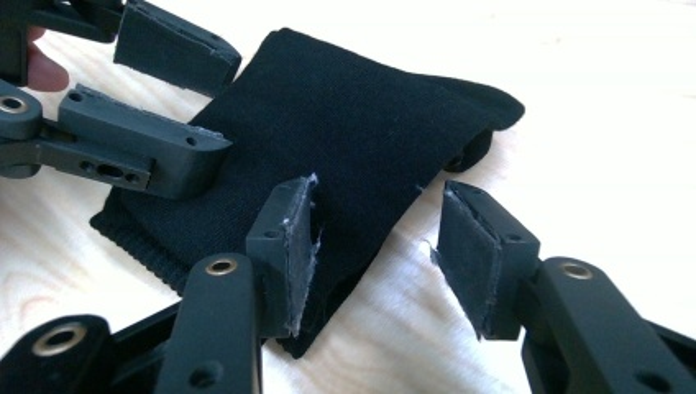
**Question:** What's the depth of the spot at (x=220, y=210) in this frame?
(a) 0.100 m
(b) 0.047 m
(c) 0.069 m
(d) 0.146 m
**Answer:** (a) 0.100 m

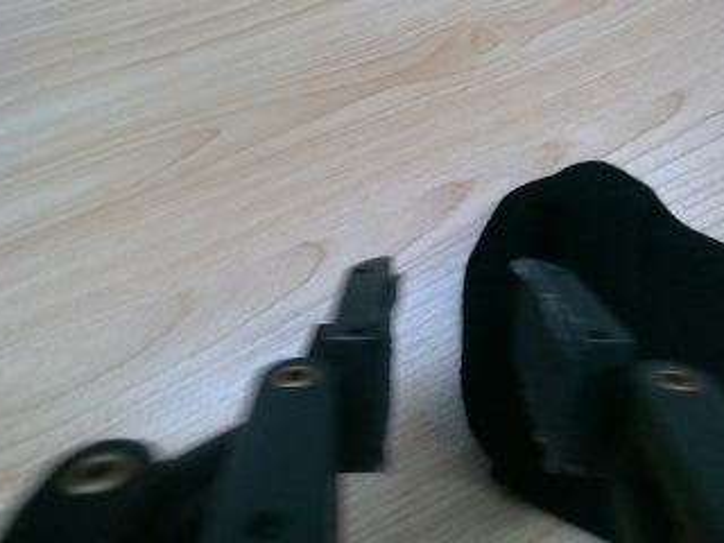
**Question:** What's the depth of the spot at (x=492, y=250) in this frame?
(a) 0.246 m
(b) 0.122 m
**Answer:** (b) 0.122 m

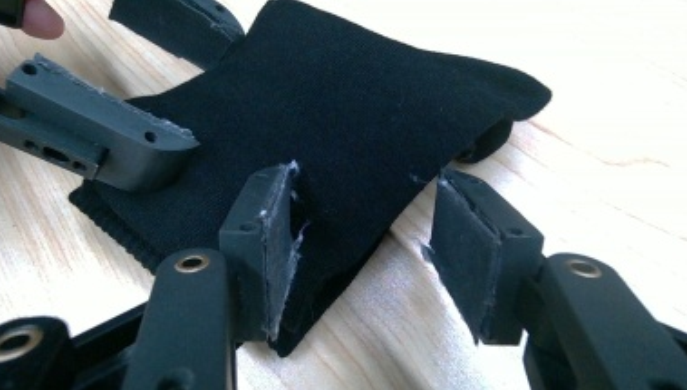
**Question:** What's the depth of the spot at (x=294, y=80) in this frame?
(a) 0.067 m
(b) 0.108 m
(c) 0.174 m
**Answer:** (b) 0.108 m

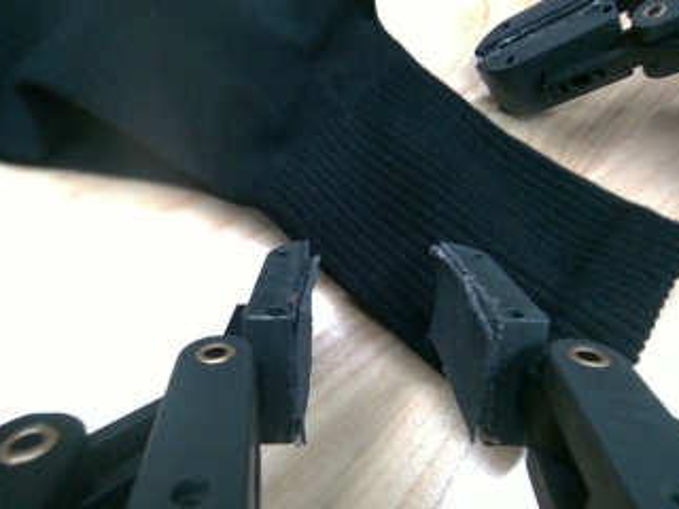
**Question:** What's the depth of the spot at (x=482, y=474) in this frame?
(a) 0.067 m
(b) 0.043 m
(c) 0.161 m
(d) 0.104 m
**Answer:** (d) 0.104 m

